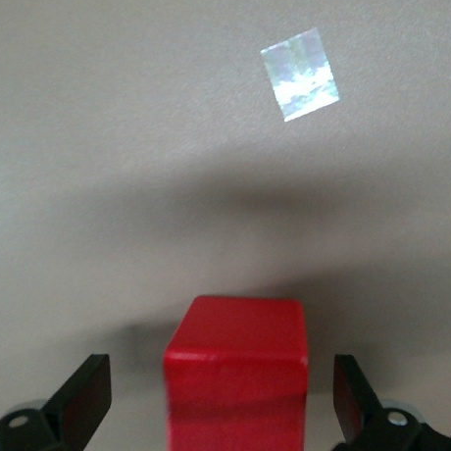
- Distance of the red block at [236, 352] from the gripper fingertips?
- 0.040 metres
